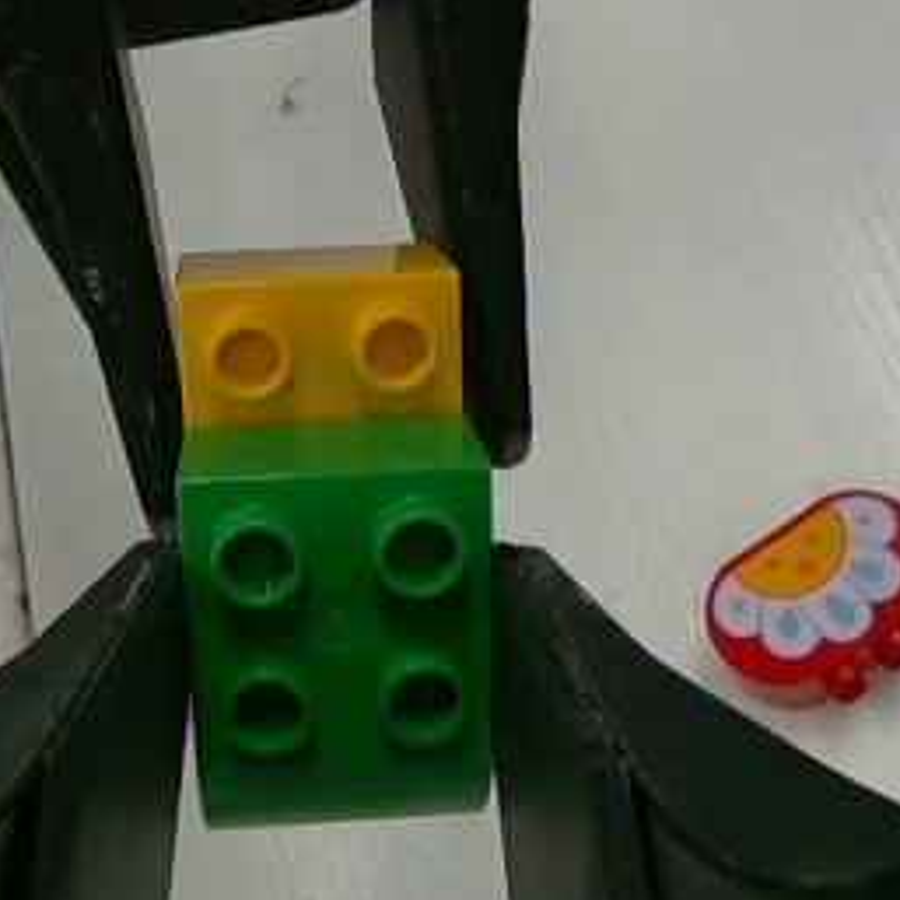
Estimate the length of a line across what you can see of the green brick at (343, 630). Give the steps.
Physical size ≈ 4.1 cm
Edge pixels: (329, 426), (356, 817)
Apparent size = sqrt((356 - 329)^2 + (817 - 426)^2) = 392 px
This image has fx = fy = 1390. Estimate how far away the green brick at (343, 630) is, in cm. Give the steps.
Distance from the camera = focal length * physical size / apparent size = 1390 * 4.1 / 392 = 14.5 cm
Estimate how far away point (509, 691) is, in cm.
12.6
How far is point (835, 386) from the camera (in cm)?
41.3
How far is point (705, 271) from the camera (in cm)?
44.4
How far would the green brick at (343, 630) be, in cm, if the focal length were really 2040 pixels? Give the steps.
Distance from the camera = focal length * physical size / apparent size = 2040 * 4.1 / 392 = 21.3 cm
